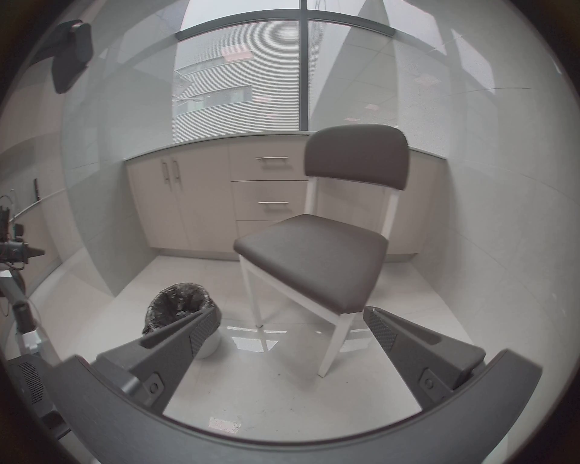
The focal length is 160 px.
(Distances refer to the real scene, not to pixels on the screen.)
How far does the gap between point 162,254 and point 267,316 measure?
105.4cm

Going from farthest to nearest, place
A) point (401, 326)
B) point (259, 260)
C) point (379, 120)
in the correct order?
point (379, 120) > point (259, 260) > point (401, 326)

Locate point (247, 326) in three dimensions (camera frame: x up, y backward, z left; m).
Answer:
(-0.427, -0.628, 0.190)

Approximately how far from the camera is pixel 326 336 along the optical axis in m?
0.59

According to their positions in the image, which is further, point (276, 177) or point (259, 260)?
point (276, 177)

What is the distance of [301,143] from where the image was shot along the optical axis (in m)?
0.68

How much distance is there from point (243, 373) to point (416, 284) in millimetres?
1082

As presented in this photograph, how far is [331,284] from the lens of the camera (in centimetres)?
28.7

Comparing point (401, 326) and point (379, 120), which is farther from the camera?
point (379, 120)

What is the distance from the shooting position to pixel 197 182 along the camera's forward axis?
0.77 meters

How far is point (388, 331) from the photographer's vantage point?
0.205ft

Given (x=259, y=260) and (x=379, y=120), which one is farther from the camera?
(x=379, y=120)

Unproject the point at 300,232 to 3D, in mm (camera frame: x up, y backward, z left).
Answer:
(-2, -494, -32)

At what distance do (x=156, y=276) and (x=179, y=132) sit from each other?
1132 millimetres

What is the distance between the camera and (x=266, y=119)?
0.98m

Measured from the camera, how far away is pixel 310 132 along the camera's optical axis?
25.80 inches

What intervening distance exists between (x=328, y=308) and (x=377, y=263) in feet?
0.58

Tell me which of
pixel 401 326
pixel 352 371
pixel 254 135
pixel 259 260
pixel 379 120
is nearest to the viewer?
pixel 401 326

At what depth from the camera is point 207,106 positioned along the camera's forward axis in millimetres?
908

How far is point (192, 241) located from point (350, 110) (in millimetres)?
1433

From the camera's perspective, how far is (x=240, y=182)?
30.28 inches

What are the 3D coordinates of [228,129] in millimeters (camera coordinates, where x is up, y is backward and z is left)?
(765, -1003, 462)

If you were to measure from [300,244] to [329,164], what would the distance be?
33.2cm
